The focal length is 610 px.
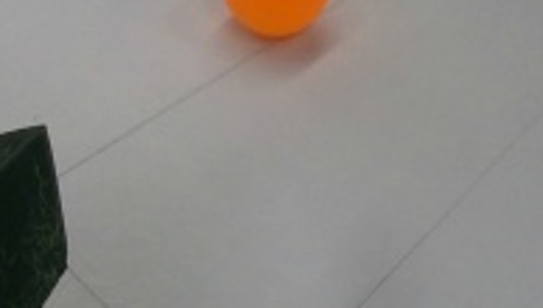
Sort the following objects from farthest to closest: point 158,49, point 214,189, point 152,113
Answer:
point 158,49, point 152,113, point 214,189

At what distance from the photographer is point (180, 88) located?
8.42 inches

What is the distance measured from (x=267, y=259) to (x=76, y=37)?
0.385 feet

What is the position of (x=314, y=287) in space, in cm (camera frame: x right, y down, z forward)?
(1.2, 3.6, 16.2)

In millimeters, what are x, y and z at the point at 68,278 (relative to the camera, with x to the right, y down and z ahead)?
(-54, 33, 160)

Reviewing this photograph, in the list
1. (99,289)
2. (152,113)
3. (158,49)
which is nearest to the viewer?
(99,289)

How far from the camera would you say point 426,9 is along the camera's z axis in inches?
10.06

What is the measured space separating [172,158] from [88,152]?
26 mm

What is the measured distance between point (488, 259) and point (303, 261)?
0.176 feet

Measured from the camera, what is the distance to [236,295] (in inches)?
6.27

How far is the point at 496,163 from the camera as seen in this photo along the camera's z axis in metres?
0.197

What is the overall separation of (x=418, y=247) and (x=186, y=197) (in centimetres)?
7.0

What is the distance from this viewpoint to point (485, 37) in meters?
0.244

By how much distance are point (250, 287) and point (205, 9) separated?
0.127 metres

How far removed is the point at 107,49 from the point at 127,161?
0.056 metres

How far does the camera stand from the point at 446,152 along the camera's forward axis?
0.199 metres

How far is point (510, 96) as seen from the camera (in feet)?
0.725

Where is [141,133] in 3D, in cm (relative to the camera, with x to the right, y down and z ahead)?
(-4.2, -0.6, 19.8)

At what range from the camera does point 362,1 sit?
25.6cm

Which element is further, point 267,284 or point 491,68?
point 491,68

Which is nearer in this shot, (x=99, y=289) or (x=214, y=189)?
(x=99, y=289)

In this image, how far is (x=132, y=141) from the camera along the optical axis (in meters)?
0.195

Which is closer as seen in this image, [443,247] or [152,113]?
[443,247]
